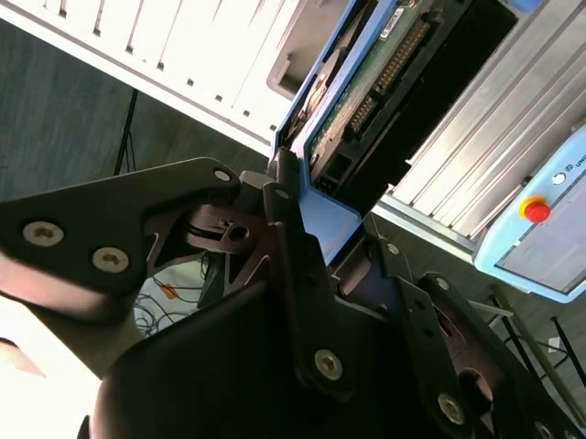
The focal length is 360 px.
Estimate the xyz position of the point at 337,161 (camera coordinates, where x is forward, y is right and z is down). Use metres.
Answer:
(0.132, 0.017, -0.020)

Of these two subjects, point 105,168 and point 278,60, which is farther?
point 105,168

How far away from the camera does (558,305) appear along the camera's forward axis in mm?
1791

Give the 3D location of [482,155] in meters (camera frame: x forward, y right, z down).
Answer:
(0.506, 0.268, -0.086)

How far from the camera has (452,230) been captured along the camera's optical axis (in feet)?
1.88

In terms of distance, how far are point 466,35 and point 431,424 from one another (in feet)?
0.35

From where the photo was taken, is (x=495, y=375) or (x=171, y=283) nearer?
(x=495, y=375)

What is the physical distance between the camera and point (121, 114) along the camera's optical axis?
4.232ft

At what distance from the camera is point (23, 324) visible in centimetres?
6.6

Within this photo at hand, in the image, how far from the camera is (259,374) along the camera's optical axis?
0.07 metres

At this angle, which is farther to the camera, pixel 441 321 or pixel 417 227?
pixel 417 227

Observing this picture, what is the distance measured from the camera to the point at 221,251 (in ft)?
0.36

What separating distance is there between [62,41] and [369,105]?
466 mm

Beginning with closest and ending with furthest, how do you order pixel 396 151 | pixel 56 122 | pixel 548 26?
pixel 396 151 < pixel 548 26 < pixel 56 122

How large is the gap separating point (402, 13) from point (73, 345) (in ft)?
0.44

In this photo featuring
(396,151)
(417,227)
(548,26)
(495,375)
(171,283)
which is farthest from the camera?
(171,283)

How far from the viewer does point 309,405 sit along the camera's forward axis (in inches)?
2.48

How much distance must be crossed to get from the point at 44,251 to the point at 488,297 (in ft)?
6.42

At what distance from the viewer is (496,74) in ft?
1.47

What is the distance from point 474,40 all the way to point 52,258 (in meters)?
0.12

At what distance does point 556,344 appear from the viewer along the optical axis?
1.88m

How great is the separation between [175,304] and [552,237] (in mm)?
1444

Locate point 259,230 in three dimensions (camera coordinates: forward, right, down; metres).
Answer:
(0.112, -0.010, 0.004)
